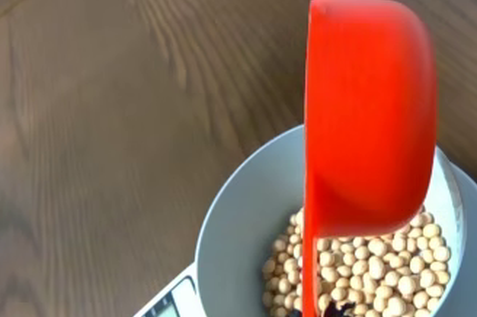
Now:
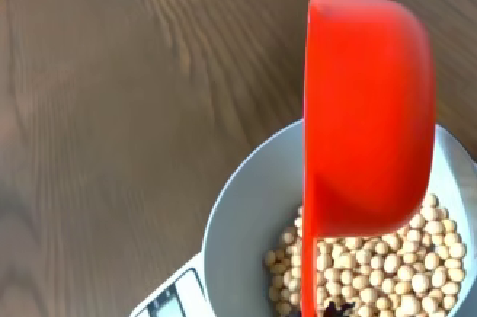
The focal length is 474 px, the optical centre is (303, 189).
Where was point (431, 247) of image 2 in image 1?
[416, 252]
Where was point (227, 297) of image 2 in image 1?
[220, 302]
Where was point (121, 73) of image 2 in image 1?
[119, 87]
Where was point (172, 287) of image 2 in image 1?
[169, 295]
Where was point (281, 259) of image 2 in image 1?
[275, 265]
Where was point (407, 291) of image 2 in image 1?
[393, 294]
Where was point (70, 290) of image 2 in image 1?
[70, 300]
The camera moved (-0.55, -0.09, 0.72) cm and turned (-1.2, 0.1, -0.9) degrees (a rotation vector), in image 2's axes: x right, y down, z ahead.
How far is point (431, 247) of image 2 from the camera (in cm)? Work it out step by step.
Match in image 1: (416, 252)
Lens distortion: small
Without the rotation = (416, 252) rotated by (1.2, -0.1, 0.9) degrees = (414, 244)
Shift in x = 414 - 431 = -17 px
Pixels from centre = 414 - 303 = 111 px
Depth = (focal length * move right - pixels from centre * move ahead) / shift = (474 * (-0.55) - 111 * 0.72) / (-17) = (-260.7 - 79.92) / (-17) = -340.62 / (-17) = 20.0 cm
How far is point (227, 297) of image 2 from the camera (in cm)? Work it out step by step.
Match in image 1: (220, 302)
Lens distortion: small
Without the rotation = (220, 302) rotated by (1.2, -0.1, 0.9) degrees = (218, 290)
Shift in x = 218 - 227 = -9 px, too small to triangulate
Depth by eye: about 20.5 cm
